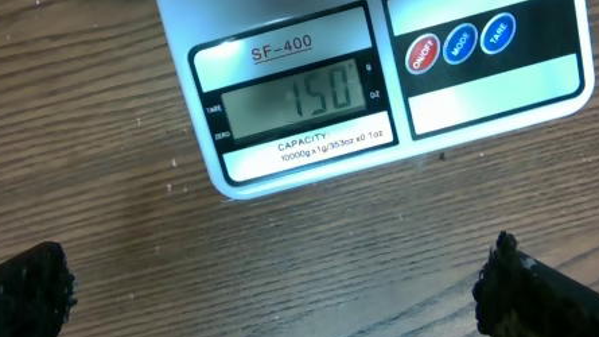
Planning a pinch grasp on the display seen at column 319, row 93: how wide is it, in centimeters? About 1.7 centimeters across.
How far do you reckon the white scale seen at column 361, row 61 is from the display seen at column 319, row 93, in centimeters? I'd say 2.0 centimeters.
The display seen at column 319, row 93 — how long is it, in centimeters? Estimated 5.1 centimeters.
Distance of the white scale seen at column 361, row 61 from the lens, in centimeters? The white scale seen at column 361, row 61 sits about 16.2 centimeters away.
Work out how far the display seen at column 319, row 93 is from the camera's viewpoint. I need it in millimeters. The camera is 165 millimeters from the display seen at column 319, row 93.
